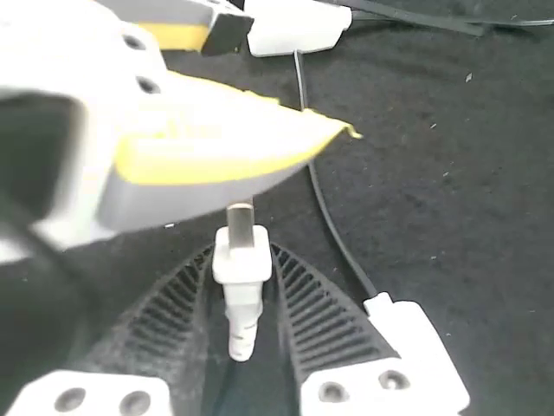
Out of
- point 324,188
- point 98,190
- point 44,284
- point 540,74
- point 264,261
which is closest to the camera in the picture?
point 98,190

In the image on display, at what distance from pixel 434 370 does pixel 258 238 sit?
10.8 centimetres

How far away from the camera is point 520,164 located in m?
0.223

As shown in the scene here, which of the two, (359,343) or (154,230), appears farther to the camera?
(154,230)

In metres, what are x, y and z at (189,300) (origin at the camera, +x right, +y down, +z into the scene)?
(-0.021, 0.025, 0.101)

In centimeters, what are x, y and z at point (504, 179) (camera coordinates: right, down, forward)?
(12.9, -1.2, 21.9)

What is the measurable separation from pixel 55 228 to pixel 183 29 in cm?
7.1

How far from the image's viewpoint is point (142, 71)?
0.069 metres

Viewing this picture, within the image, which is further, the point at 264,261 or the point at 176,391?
the point at 264,261

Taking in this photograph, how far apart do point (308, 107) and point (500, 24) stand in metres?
0.141

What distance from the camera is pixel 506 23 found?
24.8 cm

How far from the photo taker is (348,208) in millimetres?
203

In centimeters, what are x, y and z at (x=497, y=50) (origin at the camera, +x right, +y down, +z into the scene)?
(13.8, -9.3, 24.2)

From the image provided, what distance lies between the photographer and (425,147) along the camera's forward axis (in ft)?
0.715

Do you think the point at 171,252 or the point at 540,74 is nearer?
the point at 171,252

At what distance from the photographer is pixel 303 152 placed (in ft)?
0.289

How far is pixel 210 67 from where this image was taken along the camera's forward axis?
0.212m

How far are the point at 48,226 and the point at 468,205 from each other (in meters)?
0.205

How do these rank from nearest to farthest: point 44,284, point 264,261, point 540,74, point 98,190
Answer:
point 98,190, point 264,261, point 44,284, point 540,74

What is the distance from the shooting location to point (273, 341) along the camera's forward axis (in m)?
0.182

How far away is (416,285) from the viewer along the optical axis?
0.198 m

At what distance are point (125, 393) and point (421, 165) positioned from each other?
7.38 inches

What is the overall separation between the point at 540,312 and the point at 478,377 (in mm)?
50
